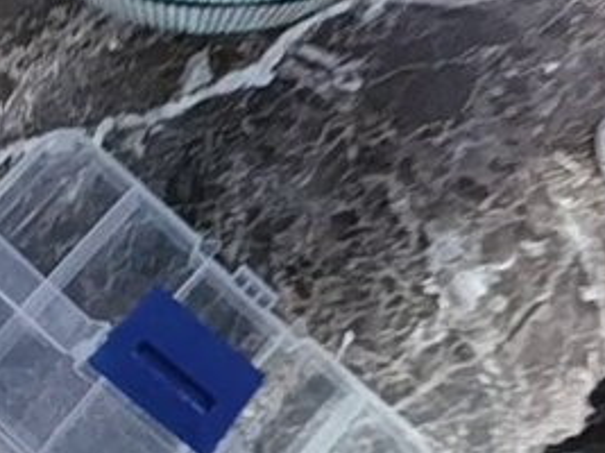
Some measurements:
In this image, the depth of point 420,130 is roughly 0.221 m.
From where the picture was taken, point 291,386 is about 0.198 m away.
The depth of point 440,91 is 0.225 m.
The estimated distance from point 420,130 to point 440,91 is 0.015 m.
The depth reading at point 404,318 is 0.208 m.
